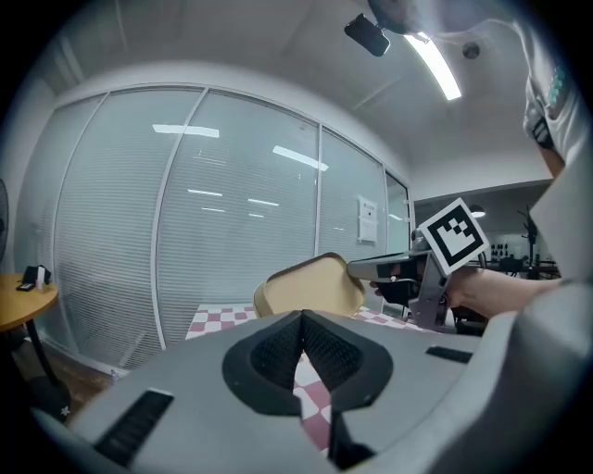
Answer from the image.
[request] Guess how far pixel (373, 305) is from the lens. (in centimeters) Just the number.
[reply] 145.9
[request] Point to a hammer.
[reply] Not in this picture.
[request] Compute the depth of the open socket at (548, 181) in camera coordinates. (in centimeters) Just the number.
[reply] No open socket in view.
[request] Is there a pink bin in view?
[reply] No.
